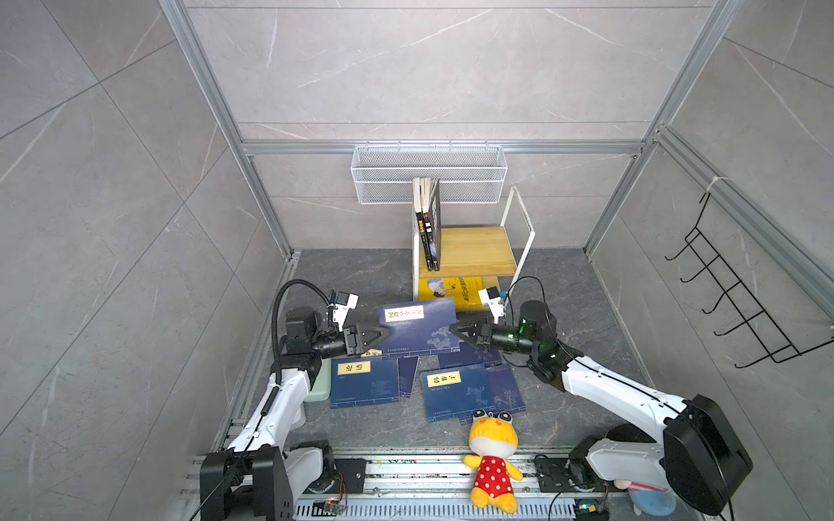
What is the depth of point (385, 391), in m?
0.863
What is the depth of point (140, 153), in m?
0.631
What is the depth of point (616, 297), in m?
1.126
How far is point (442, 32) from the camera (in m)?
0.733
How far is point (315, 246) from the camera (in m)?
1.264
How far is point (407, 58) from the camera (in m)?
0.772
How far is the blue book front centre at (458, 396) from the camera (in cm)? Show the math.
Real span ≈ 19.2 cm
Endpoints: (423, 400), (493, 392)
Apparent span = sqrt((493 - 423)^2 + (400 - 392)^2) = 70 px
Focal length ≈ 320 px
Depth = focal length * real span / apparent span = 320 * 19.2 / 70 = 87.8 cm
